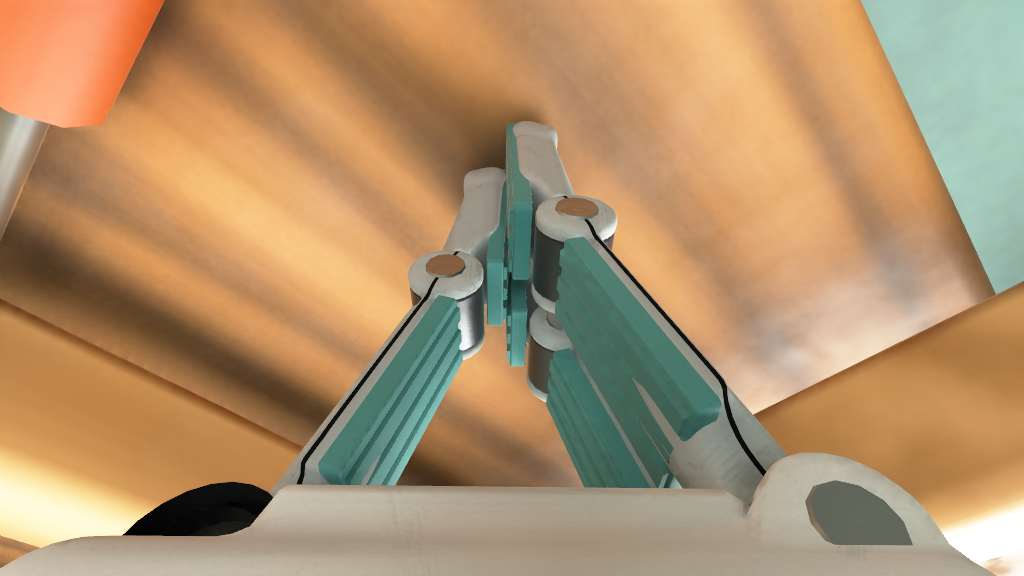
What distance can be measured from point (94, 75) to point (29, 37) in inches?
0.44

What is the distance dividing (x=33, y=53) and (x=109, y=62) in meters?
0.01

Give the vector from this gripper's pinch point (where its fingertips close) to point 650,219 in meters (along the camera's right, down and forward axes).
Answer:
(0.044, -0.004, 0.018)

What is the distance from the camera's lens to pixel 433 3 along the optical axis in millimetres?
113

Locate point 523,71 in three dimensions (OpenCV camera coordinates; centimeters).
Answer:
(0.3, -5.5, 12.2)

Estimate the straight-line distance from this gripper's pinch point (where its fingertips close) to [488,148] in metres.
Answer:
0.02

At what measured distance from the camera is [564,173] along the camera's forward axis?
0.345 ft

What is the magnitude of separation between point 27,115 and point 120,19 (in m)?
0.03

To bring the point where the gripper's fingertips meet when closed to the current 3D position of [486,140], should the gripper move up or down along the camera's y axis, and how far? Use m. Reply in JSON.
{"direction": "up", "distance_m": 0.023}

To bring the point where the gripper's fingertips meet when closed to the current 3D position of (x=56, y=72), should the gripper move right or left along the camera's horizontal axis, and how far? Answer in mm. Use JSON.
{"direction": "left", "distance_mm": 93}

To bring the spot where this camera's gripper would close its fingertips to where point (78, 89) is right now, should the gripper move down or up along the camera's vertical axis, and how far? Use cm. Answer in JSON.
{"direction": "up", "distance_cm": 2.5}

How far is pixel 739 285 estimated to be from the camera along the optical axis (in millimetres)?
162

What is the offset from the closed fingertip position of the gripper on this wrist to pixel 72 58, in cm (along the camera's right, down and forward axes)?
(-8.9, -2.9, -3.1)

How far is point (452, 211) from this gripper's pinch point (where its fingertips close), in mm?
24

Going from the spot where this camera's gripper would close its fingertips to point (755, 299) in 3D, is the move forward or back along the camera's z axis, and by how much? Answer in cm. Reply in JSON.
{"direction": "forward", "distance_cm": 3.7}

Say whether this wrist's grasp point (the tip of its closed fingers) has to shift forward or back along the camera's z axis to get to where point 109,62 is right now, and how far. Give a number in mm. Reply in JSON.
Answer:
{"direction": "back", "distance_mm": 26}

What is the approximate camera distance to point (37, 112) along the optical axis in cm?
10.3

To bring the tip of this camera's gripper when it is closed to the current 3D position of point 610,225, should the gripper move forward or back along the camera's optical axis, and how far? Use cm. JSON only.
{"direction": "back", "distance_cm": 4.6}

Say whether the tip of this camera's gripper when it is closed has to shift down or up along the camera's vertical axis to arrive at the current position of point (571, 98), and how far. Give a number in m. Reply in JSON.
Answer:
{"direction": "up", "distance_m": 0.032}

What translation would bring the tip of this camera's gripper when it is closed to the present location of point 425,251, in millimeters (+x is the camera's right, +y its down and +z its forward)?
(-27, 6, 24)
